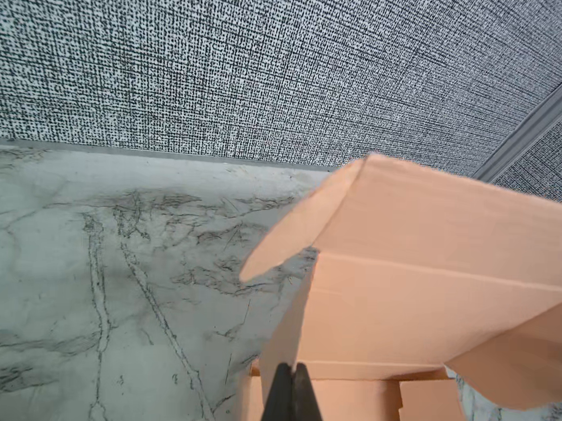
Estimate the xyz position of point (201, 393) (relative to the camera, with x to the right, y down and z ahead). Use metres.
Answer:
(-0.057, 0.125, 0.190)

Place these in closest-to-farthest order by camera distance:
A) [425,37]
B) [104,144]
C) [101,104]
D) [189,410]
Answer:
[189,410], [101,104], [104,144], [425,37]

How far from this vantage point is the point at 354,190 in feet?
0.245

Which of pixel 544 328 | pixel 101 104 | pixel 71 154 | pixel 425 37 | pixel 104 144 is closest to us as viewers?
pixel 544 328

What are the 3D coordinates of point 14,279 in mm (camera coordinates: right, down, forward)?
(-195, 48, 201)

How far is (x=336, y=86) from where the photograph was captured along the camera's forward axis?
0.400 metres

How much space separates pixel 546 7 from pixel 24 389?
0.731m

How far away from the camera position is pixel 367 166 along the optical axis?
2.71 inches

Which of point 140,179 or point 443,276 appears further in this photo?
point 140,179

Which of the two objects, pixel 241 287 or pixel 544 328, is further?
pixel 241 287

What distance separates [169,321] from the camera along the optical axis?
8.48 inches

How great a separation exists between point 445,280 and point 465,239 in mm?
31

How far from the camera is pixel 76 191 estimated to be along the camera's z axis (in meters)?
0.266

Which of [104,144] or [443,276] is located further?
[104,144]

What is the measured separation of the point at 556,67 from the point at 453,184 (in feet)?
2.290

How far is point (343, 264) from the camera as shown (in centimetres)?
10.5

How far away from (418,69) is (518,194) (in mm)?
426

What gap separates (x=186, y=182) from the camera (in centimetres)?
32.2

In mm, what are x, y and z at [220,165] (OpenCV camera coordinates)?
(-79, -54, 362)

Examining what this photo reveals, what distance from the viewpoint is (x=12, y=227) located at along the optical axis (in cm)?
22.5

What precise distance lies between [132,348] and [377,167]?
21.1cm

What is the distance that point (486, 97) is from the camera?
0.514 metres

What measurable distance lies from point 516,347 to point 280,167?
0.322 m
